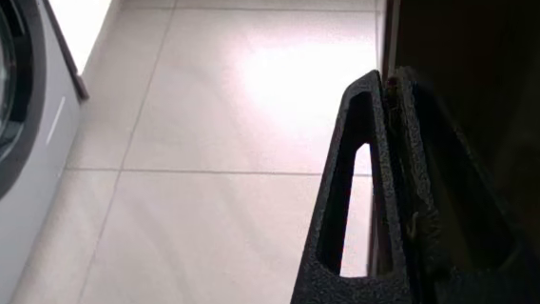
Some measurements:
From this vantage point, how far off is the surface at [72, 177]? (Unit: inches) 58.8 in
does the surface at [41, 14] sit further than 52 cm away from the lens yes
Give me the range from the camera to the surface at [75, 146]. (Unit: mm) 1549 mm
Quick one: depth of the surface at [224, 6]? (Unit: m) 1.828 m
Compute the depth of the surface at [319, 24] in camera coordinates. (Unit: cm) 175.1 cm
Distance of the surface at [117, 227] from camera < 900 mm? no
